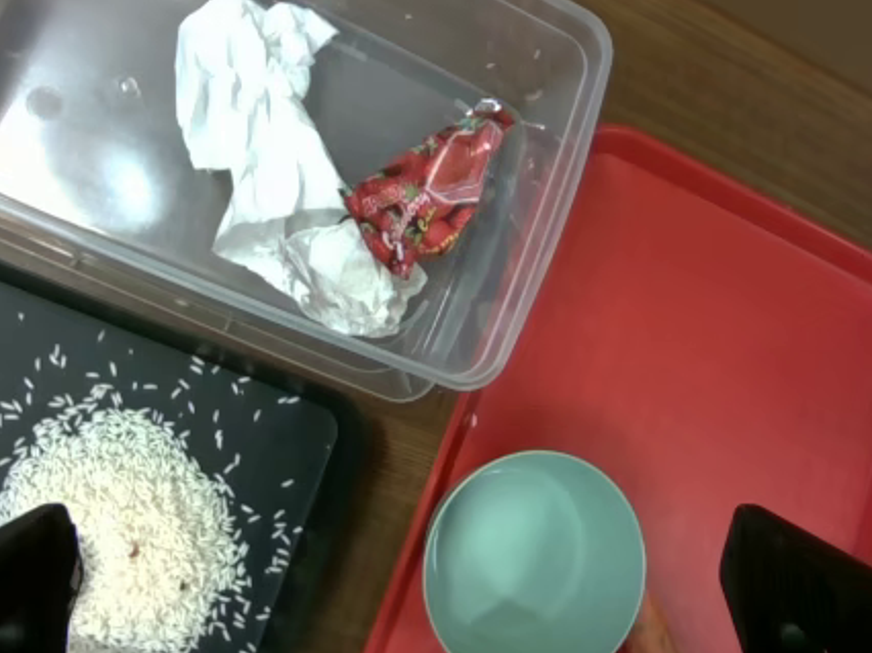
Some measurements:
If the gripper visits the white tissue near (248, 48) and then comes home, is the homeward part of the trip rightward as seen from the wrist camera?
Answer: Yes.
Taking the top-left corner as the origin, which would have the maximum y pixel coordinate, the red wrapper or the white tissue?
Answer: The red wrapper.
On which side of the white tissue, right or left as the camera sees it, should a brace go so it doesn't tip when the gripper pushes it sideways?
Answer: Left.
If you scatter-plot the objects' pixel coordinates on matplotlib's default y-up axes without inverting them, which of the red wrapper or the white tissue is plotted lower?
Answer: The white tissue.
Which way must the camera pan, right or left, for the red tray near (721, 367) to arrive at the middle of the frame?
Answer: Right.
